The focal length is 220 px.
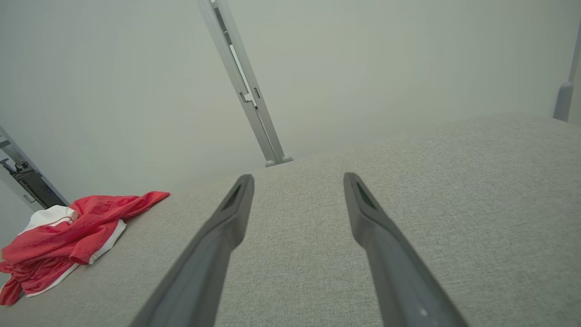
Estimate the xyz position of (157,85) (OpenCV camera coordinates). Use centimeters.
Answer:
(-44.1, -26.0, 73.5)

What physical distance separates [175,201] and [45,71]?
0.760 m

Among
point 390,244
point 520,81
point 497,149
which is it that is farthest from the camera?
point 520,81

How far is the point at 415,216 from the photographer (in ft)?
0.824

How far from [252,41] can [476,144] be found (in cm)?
60.5

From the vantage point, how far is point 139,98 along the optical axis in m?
0.759

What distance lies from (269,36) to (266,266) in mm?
623

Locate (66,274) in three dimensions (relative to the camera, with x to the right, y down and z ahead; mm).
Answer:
(-397, 195, 376)

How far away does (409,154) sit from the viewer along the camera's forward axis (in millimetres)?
361

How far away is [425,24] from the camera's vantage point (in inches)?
23.69

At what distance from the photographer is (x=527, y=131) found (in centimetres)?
32.7

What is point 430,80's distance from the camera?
667 millimetres

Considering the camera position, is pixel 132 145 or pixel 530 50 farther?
pixel 132 145

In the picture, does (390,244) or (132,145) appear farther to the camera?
(132,145)

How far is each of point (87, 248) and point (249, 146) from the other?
1.746ft

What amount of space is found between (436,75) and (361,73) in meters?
0.222

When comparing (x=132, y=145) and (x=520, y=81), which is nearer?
(x=520, y=81)

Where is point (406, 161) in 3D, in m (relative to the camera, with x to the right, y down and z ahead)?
(0.179, -0.003, 0.345)

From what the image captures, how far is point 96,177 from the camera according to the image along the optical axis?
92.9 cm

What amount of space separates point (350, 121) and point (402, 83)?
0.621 ft

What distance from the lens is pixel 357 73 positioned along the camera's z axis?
67.4 centimetres

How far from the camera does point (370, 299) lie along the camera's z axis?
195mm

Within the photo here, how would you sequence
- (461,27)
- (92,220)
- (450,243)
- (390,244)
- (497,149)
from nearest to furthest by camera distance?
1. (390,244)
2. (450,243)
3. (497,149)
4. (92,220)
5. (461,27)
